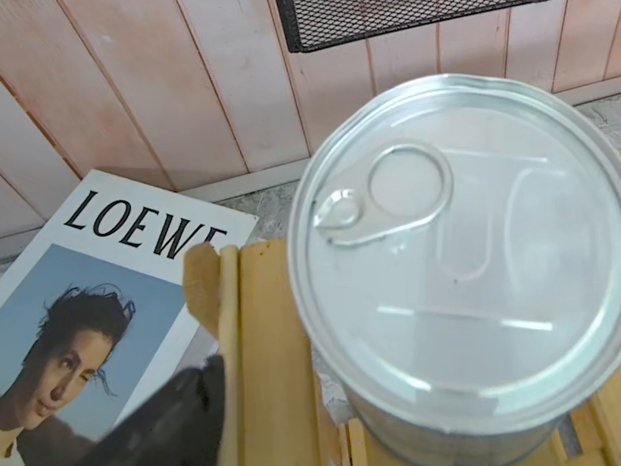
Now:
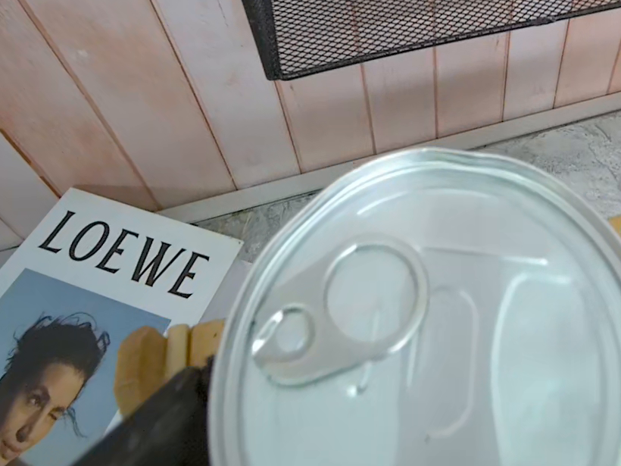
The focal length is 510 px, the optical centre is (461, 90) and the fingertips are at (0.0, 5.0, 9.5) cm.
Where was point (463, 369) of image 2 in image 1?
[482, 235]
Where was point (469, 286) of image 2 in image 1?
[484, 177]
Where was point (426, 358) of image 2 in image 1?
[452, 227]
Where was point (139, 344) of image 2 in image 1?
[200, 254]
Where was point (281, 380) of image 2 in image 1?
[339, 242]
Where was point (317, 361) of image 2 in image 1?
[366, 229]
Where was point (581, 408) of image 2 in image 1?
[576, 261]
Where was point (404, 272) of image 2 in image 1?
[431, 167]
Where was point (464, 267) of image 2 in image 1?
[480, 164]
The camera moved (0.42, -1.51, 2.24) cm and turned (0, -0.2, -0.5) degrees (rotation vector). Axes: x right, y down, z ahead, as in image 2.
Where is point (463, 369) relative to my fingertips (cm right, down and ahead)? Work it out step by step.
Match in image 1: (482, 235)
Lens distortion: small
Corrected for the turn = (482, 235) rotated by (0, 0.2, 0.5) degrees = (483, 235)
Shift in y = 235 - 369 = -134 px
Pixels from centre = 235 - 90 = 145 px
Depth = (focal length × move down - pixels from centre × move ahead) / shift = (510 × (-1.51) - 145 × 2.24) / (-134) = (-770.1 - 324.8) / (-134) = -1094.9 / (-134) = 8.2 cm
Right of the camera ≈ 0.0 cm
Down from the camera ≈ 4.2 cm
From the fingertips = (right, down, depth) - fingertips = (0.0, 4.2, 8.2) - (0.0, 5.0, 9.5) = (0.0, -0.8, -1.3) cm
Is that point where the fingertips would close? maybe
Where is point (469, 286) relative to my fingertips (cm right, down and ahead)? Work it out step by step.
Match in image 1: (484, 177)
Lens distortion: small
Corrected for the turn = (484, 177) rotated by (0, 0.2, 0.5) degrees = (485, 177)
Shift in y = 177 - 286 = -109 px
Pixels from centre = 177 - 90 = 87 px
Depth = (focal length × move down - pixels from centre × move ahead) / shift = (510 × (-1.51) - 87 × 2.24) / (-109) = (-770.1 - 194.88) / (-109) = -964.98 / (-109) = 8.9 cm
Right of the camera ≈ 0.1 cm
Down from the camera ≈ 3.2 cm
From the fingertips = (right, down, depth) - fingertips = (0.1, 3.2, 8.9) - (0.0, 5.0, 9.5) = (0.1, -1.8, -0.6) cm
Is that point where the fingertips would close? no
